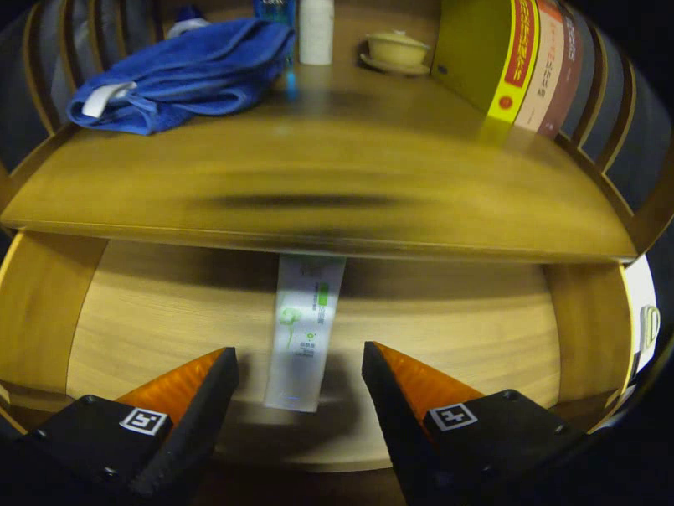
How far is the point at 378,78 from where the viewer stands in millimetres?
269

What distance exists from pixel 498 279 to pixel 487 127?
175 millimetres

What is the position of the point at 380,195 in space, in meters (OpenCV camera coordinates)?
(0.022, -0.033, 0.134)

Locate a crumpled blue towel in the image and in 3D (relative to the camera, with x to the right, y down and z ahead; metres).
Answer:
[184, 77], at (-0.101, -0.142, 0.131)

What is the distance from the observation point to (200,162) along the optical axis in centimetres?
13.8

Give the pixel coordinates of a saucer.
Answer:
[396, 69]

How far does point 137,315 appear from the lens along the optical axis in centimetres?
18.9

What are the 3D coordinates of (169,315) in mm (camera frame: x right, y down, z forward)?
(-139, 62, 195)

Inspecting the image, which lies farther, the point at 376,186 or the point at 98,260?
the point at 98,260

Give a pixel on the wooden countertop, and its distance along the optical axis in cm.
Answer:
(310, 176), 13.8 cm

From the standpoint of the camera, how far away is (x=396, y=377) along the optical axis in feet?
0.357

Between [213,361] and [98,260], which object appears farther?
[98,260]

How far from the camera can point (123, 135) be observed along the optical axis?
158 mm

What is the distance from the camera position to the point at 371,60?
26.9cm

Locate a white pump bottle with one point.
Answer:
(316,18)

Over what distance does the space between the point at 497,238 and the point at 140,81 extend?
0.890ft

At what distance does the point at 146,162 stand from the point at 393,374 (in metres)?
0.198

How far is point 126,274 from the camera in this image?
0.206 meters

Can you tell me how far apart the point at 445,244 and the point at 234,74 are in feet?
0.615

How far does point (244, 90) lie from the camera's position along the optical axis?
0.159m

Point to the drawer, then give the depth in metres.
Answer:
(159, 327), 0.188 metres

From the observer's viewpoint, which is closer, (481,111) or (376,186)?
(376,186)
